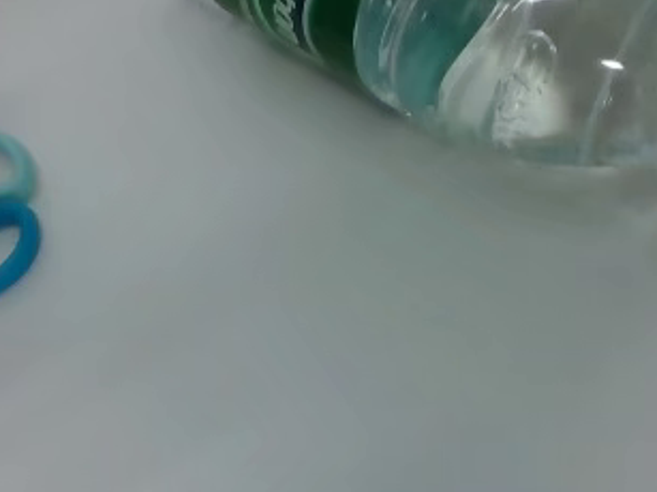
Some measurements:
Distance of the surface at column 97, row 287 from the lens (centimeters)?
It's roughly 31.9cm from the lens.
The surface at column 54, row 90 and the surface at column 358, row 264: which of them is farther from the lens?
The farther one is the surface at column 54, row 90.
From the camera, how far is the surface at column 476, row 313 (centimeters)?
29.6cm from the camera.
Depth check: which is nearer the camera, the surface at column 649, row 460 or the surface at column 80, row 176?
It's the surface at column 649, row 460.
